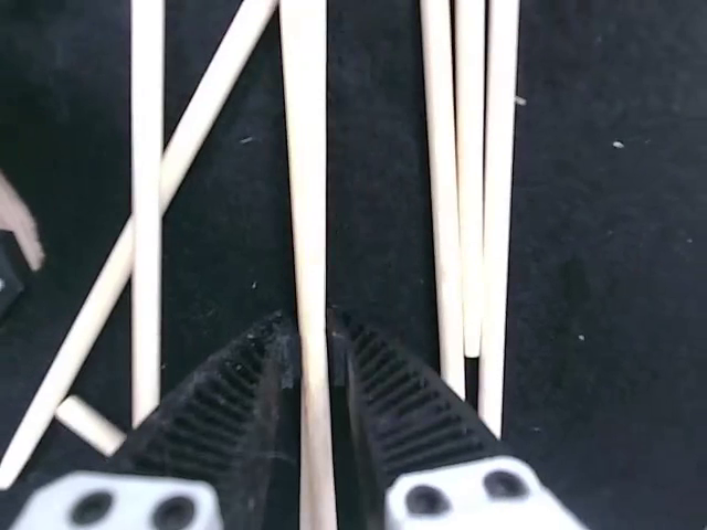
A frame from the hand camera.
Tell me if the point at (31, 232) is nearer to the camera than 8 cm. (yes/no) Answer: no
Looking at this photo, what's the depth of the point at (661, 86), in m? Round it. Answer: 0.11
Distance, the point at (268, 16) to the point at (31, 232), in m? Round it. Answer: 0.07
